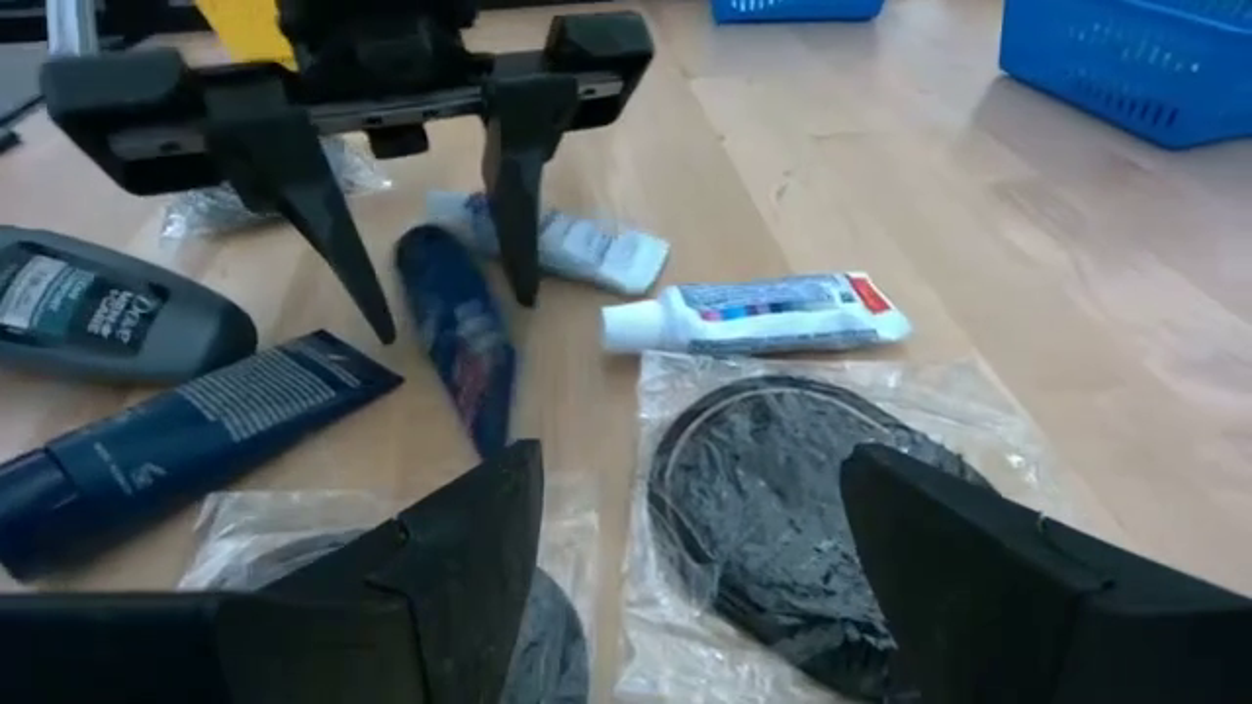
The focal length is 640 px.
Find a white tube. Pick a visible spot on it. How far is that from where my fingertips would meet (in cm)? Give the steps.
Where the fingertips would meet: at (689, 467), depth: about 10.9 cm
White tube: at (824, 311), depth: about 21.2 cm
Ahead = object depth - fingertip depth = 21.2 - 10.9 = 10.3 cm
Right of the fingertips: about 5.5 cm
Down from the fingertips: about -3.4 cm
Total distance = sqrt(ahead^2 + right^2 + down^2) = sqrt(10.3^2 + 5.5^2 + (-3.4)^2) = 12.2 cm
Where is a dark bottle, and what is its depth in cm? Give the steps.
Position in the image: (106, 319)
Edge pixels: (116, 382), (131, 256)
Size in pixels = sqrt((131 - 116)^2 + (382 - 256)^2) = 127 px
Physical size: about 4.3 cm
Distance = focal length * physical size / size in pixels = 640 * 4.3 / 127 = 21.7 cm
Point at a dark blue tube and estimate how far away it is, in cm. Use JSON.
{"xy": [124, 470], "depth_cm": 16.1}
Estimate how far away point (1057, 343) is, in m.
0.215
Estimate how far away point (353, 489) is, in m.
0.180
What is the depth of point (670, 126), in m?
0.357
